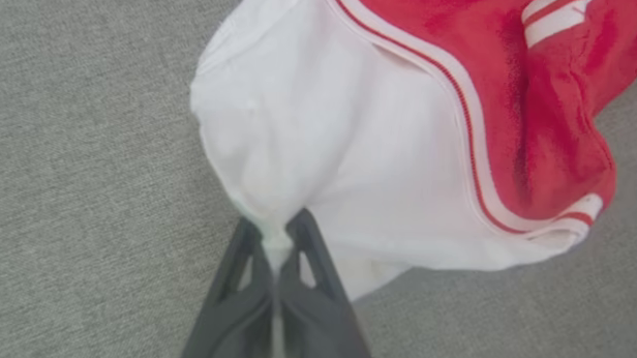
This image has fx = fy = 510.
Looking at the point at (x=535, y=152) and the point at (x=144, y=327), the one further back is the point at (x=535, y=152).
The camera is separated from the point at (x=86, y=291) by 168 mm.
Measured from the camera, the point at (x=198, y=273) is 176 mm away.
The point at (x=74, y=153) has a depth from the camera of 182 mm.
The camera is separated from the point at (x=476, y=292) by 191 mm.
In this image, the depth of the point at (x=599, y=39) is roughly 200 mm.
